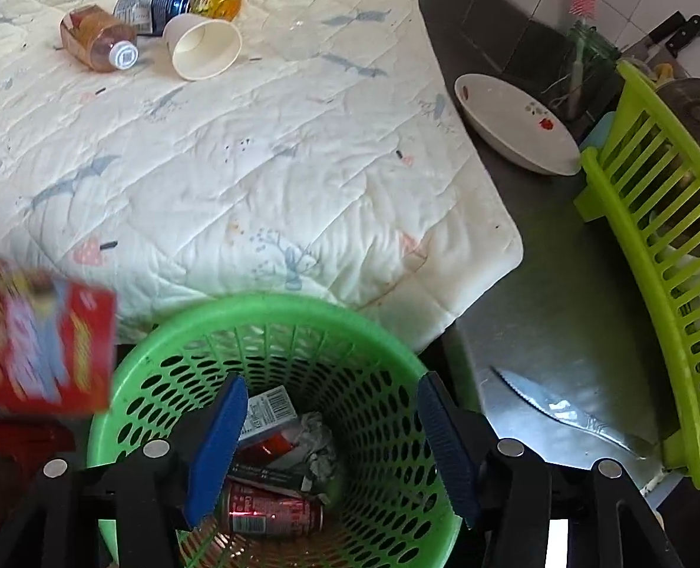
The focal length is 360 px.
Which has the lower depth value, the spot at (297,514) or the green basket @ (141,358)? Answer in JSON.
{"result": "green basket @ (141,358)"}
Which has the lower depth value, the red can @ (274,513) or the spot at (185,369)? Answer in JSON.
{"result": "spot at (185,369)"}
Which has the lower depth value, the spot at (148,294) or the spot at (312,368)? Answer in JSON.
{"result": "spot at (148,294)"}
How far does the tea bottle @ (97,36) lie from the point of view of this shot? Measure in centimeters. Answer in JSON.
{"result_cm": 25.1}
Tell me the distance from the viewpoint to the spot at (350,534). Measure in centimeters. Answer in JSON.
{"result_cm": 31.0}
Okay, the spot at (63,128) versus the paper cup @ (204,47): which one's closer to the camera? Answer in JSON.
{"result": "spot at (63,128)"}
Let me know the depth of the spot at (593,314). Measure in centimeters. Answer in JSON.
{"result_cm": 29.5}
